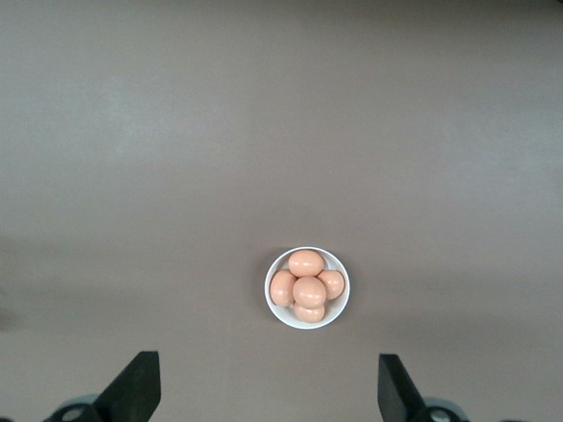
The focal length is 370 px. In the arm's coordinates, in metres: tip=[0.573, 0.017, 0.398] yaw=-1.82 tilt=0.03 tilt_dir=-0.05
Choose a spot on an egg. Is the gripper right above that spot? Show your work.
Egg: pixel (306, 262)
Where the gripper would land: (288, 241)
Error right in the image: about 0.026 m
Error up in the image: about -0.023 m
Image right, in the arm's axes = (cos(yaw), sin(yaw)) = (cos(-1.82), sin(-1.82)) = (-0.247, -0.969)
Image up, in the arm's axes = (-sin(yaw), cos(yaw)) = (0.969, -0.247)
Move = error right * image right + error up * image up = 0.026 * (-0.247, -0.969) + (-0.023) * (0.969, -0.247) = (-0.029, -0.020) m
Goal = tip + move = (0.573, 0.017) + (-0.029, -0.020) = (0.544, -0.003) m
Length of the move = sqrt((-0.029)^2 + (-0.020)^2) = 0.035 m
Lined up (within 0.02 m)? 0.035 >= 0.02, so no
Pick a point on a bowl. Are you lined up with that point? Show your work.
Bowl: pixel (334, 307)
Where the gripper would land: (288, 241)
Error right in the image: about 0.065 m
Error up in the image: about -0.091 m
Image right, in the arm's axes = (cos(yaw), sin(yaw)) = (cos(-1.82), sin(-1.82)) = (-0.247, -0.969)
Image up, in the arm's axes = (-sin(yaw), cos(yaw)) = (0.969, -0.247)
Move = error right * image right + error up * image up = 0.065 * (-0.247, -0.969) + (-0.091) * (0.969, -0.247) = (-0.104, -0.041) m
Goal = tip + move = (0.573, 0.017) + (-0.104, -0.041) = (0.469, -0.024) m
Length of the move = sqrt((-0.104)^2 + (-0.041)^2) = 0.112 m
Lined up (within 0.02 m)? 0.112 >= 0.02, so no
